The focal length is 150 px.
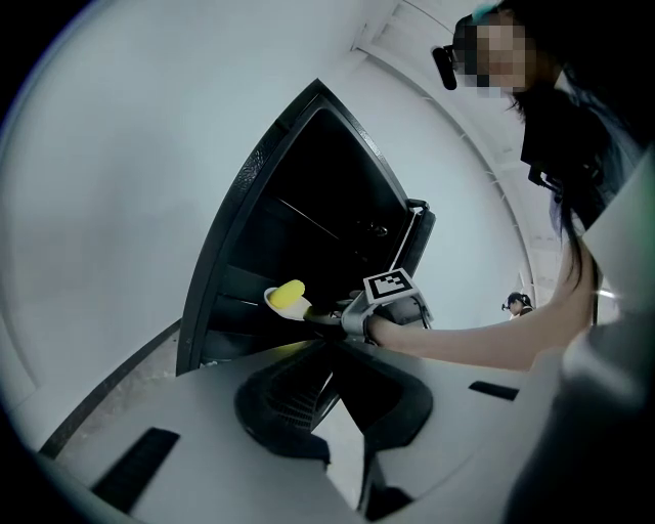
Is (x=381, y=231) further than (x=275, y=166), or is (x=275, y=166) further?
(x=381, y=231)

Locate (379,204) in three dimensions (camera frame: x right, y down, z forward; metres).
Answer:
(0.127, -0.147, 0.367)

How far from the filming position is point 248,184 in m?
0.153

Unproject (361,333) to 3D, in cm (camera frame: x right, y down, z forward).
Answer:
(3.9, 8.4, 17.0)

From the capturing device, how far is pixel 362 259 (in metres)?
0.433

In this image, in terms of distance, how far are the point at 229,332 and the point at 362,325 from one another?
51.0 centimetres

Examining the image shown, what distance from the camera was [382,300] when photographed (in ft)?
0.587

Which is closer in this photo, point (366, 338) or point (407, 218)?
point (366, 338)

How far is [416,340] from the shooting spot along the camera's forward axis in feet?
0.503

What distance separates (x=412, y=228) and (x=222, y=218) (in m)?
0.401

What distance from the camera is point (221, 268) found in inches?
6.48

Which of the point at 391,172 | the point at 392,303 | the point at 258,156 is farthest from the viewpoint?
the point at 391,172

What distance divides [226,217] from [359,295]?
0.631 feet

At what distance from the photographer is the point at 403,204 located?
354 millimetres

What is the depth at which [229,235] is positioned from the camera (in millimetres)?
159

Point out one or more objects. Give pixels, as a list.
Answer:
- corn [290,296]

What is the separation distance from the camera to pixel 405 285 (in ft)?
0.625

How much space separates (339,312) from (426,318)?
12.4 centimetres
